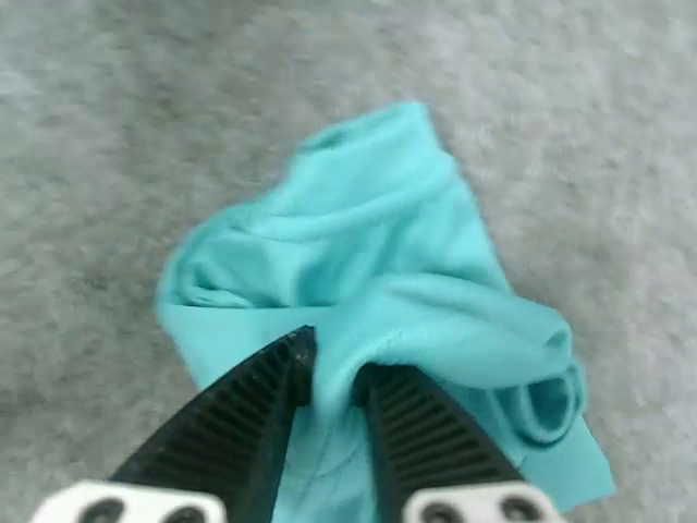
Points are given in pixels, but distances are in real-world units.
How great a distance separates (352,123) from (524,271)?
8.8 centimetres

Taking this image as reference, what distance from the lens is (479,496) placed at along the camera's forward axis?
0.07 metres

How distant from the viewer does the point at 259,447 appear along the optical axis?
90 millimetres

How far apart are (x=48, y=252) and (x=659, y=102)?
23.2 centimetres

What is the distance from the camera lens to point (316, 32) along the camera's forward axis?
17.0 centimetres

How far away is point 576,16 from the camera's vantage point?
0.18m

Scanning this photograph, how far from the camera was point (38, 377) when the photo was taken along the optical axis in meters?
0.17

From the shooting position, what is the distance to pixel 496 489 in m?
0.08

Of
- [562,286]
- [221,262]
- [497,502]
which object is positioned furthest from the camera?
[562,286]

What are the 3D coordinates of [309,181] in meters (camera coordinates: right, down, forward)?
(-0.016, -0.026, 0.156)

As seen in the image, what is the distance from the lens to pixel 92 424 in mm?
178

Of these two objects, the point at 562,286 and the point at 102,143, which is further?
the point at 562,286

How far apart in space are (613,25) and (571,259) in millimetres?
89

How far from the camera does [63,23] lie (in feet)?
0.52

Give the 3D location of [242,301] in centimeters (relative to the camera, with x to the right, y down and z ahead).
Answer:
(-3.7, 1.2, 15.4)

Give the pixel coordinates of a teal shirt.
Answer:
(392,251)

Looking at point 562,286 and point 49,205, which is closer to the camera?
point 49,205

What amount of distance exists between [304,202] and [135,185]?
6.1 centimetres
